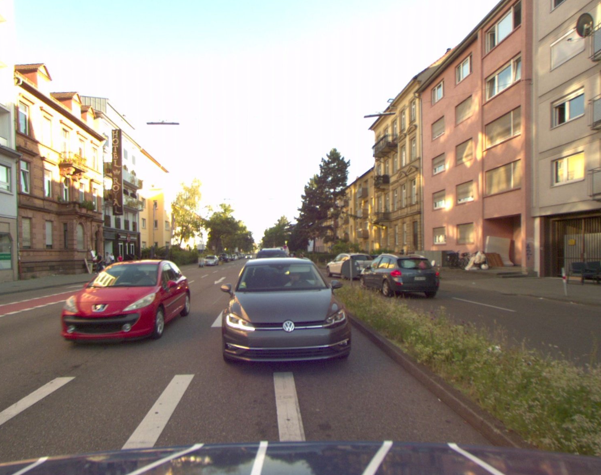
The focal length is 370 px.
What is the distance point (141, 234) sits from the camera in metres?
46.0

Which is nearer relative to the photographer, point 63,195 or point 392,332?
point 392,332

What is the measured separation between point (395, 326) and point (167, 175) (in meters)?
59.7

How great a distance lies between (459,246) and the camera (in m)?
27.9

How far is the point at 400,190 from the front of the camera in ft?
126

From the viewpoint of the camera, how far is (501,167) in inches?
900

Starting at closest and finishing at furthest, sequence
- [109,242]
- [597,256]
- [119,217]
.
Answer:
[597,256], [109,242], [119,217]

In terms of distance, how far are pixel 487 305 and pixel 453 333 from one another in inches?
255

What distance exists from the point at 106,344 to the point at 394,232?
3777 centimetres

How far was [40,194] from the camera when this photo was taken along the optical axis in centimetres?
2447

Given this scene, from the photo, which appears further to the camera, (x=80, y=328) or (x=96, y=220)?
(x=96, y=220)

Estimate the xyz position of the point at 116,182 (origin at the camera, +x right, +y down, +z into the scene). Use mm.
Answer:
(-18410, -5443, 34959)

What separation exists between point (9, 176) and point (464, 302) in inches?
1013

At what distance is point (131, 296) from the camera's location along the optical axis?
21.2 ft

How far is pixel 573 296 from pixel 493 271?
28.8ft

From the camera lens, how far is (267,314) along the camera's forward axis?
15.9 feet

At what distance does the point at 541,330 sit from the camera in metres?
8.23

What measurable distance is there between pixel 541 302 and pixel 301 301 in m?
11.2

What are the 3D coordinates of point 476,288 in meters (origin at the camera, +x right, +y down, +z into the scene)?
(7.64, 2.32, 17.08)

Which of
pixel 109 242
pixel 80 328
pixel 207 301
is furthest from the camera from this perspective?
pixel 109 242

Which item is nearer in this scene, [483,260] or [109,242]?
[483,260]

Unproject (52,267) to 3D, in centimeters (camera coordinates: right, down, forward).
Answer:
(-1863, 224, 2549)

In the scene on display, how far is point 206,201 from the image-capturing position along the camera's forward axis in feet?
189
